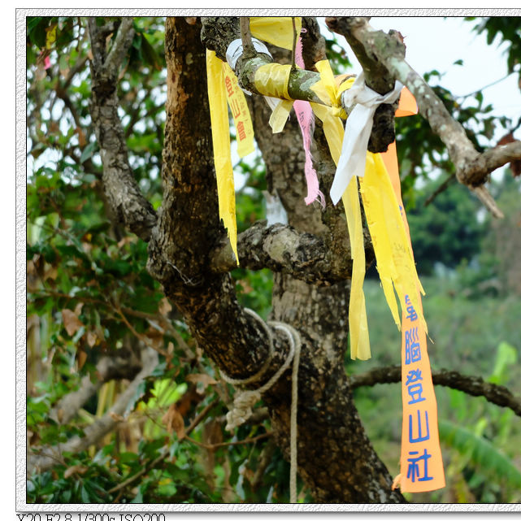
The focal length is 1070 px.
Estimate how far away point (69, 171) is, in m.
1.68
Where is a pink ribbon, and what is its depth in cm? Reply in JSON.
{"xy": [307, 136], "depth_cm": 103.8}
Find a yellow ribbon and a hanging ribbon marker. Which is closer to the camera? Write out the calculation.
Yellow ribbon: at (349, 206), depth ~ 104.8 cm
Hanging ribbon marker: at (416, 367), depth ~ 120.6 cm
Depths: 104.8 < 120.6
Closer to the camera: yellow ribbon
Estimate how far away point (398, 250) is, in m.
1.05
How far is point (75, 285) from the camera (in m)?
1.58
